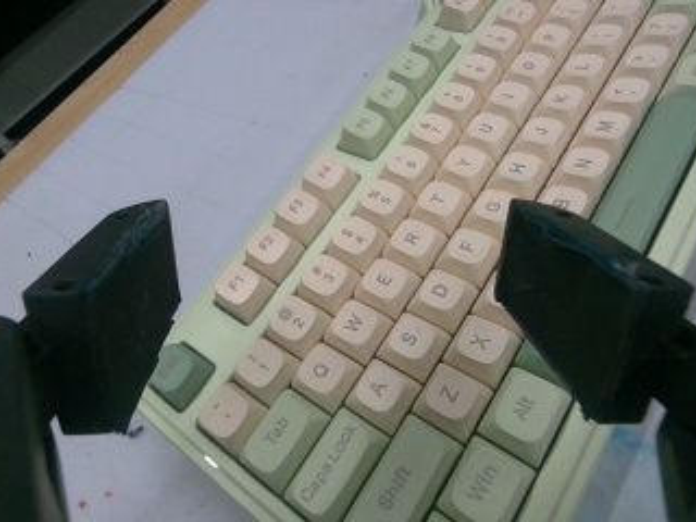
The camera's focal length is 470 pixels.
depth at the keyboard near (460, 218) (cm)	17
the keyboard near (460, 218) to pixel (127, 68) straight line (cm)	35
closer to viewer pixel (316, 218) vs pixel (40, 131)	pixel (316, 218)
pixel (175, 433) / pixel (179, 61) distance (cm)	30
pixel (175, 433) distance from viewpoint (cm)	16
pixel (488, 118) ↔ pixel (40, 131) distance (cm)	38
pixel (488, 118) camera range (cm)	19
